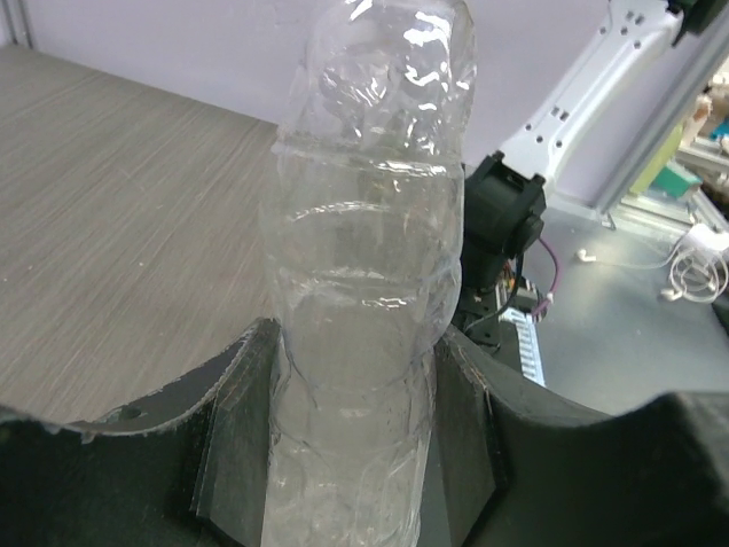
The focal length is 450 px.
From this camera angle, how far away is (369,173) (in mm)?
114

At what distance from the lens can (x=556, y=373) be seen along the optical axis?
46.3cm

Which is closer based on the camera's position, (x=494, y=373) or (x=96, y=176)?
(x=494, y=373)

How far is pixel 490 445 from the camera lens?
0.081m

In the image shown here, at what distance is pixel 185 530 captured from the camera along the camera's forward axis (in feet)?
0.235

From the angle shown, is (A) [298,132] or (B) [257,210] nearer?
(A) [298,132]

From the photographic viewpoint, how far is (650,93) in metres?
0.647

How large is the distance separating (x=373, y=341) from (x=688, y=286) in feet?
2.296

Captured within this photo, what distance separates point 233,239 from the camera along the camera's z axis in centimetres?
49.8

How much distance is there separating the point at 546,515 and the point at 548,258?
0.608 m

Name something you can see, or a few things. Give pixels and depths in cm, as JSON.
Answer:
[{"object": "bottle", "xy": [367, 263], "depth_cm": 11.7}]

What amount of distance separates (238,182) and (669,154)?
75.1 centimetres

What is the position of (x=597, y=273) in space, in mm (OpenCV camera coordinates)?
(325, 0, 621)

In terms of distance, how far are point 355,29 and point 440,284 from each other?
68 mm

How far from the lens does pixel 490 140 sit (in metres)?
0.734

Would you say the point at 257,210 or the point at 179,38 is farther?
the point at 179,38

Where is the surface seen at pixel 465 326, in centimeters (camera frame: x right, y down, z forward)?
(10.6, 5.5, 46.9)

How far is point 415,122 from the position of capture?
11.5 centimetres
